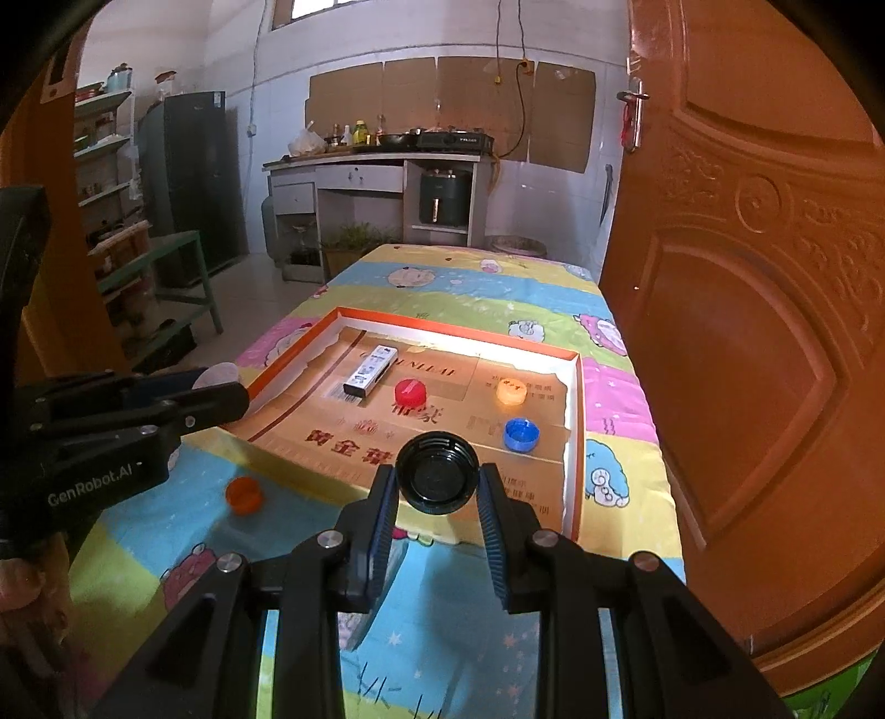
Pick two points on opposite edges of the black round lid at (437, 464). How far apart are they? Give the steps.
Real span ≈ 3.1 cm
Edges: (437, 431), (437, 514)
Apparent span = 514 - 431 = 83 px
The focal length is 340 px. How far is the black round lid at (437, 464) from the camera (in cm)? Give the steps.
Depth = focal length * real span / apparent span = 340 * 3.1 / 83 = 12.7 cm
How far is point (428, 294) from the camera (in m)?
0.53
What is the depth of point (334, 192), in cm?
159.2
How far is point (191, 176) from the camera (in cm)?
163.0
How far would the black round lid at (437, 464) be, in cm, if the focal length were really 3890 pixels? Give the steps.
Depth = focal length * real span / apparent span = 3890 * 3.1 / 83 = 145.3 cm
